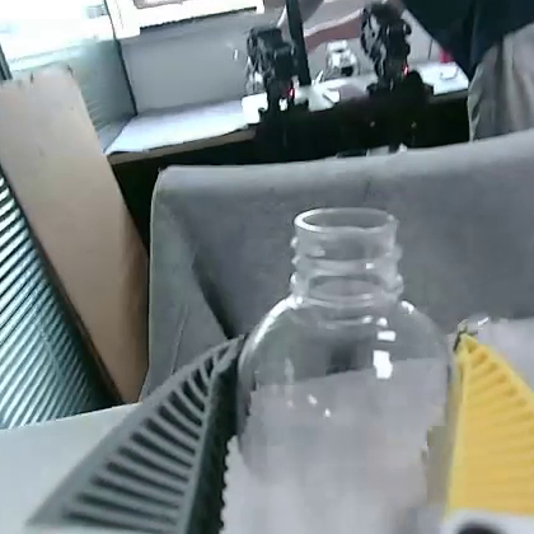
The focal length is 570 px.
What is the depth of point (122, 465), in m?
0.085
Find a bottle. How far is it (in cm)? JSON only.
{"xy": [346, 369], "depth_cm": 10.3}
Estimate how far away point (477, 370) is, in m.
0.107
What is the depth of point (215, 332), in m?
0.583
